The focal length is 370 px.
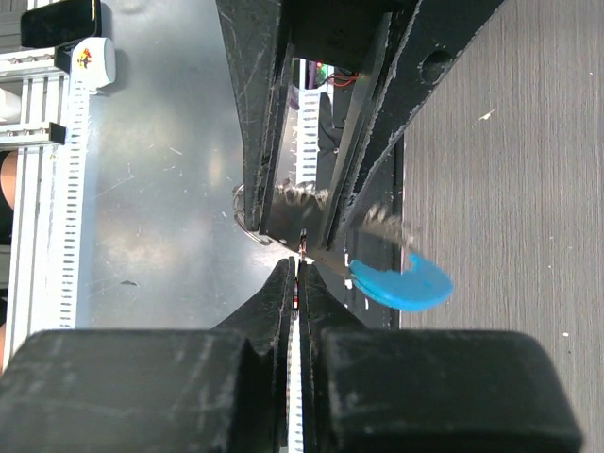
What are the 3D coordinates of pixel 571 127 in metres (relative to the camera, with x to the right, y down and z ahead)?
(0.323, -0.118, 0.440)

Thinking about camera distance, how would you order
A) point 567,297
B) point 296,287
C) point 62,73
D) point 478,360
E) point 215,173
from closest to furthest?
point 478,360 < point 296,287 < point 567,297 < point 215,173 < point 62,73

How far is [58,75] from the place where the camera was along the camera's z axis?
1.902 ft

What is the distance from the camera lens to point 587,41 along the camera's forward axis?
0.44 metres

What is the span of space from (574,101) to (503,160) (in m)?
0.11

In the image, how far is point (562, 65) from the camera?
446 mm

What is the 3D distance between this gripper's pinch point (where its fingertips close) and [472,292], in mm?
372

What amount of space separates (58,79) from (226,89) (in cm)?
28.7

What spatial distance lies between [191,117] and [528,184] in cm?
45.8

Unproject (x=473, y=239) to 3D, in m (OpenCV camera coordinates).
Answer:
(0.210, 0.016, 0.454)

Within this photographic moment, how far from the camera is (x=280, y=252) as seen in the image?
0.50m

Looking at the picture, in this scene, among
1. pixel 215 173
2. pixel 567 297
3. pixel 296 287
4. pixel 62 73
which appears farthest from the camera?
pixel 62 73

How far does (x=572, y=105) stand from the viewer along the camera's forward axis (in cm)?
44.1

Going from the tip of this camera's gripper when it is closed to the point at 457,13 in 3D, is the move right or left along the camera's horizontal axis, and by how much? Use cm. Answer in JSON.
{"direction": "right", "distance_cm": 4.1}

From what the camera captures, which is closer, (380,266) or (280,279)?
(280,279)

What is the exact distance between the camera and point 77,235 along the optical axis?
0.56 metres

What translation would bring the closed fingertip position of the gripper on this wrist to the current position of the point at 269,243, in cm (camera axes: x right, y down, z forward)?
(-4.1, 0.5, 33.1)

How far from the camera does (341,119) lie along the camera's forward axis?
49.0cm

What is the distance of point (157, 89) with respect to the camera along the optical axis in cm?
54.8

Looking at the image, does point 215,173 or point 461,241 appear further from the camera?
point 215,173

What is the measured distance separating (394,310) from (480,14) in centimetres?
41.5

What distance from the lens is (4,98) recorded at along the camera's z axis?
1.913 ft

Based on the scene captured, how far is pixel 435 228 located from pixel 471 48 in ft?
0.77

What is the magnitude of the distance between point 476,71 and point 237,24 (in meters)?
0.46

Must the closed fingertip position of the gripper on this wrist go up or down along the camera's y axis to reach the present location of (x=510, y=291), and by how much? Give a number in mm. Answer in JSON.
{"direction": "down", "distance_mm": 60}

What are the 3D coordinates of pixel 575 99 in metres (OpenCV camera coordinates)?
(0.328, -0.153, 0.441)
